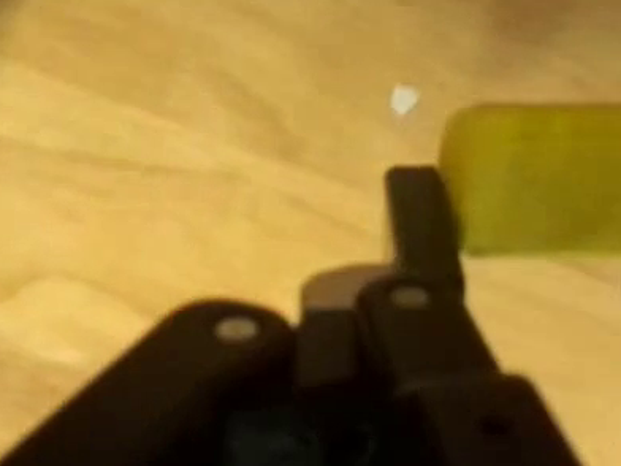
excess range of pixel 392,30 relative to pixel 425,390 (millimetres): 105
the yellow block located at 567,173 depth (from camera) (millimetres): 150
pixel 45,408/pixel 247,378 farther from lens: pixel 45,408
depth to pixel 564,327 (millimetres): 253
